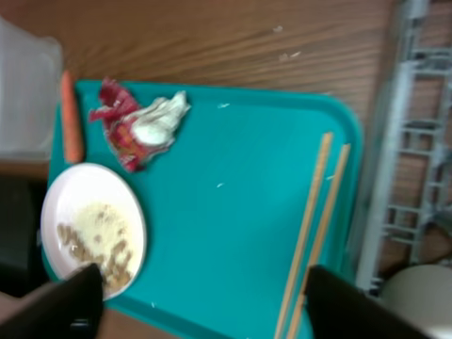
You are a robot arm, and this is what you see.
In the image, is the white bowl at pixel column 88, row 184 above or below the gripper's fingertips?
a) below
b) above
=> b
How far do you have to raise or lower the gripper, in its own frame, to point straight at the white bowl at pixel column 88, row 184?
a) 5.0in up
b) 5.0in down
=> b
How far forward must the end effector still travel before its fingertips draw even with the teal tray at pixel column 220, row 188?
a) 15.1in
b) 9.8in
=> b
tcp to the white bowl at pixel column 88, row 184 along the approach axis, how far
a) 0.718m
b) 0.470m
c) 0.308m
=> c
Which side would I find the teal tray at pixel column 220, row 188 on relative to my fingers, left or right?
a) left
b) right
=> b
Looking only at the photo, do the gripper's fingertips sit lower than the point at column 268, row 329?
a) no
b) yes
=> a
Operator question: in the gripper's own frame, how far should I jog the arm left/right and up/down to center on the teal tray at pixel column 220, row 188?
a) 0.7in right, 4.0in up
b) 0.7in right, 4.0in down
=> b
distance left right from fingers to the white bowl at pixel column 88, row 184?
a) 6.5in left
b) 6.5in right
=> a
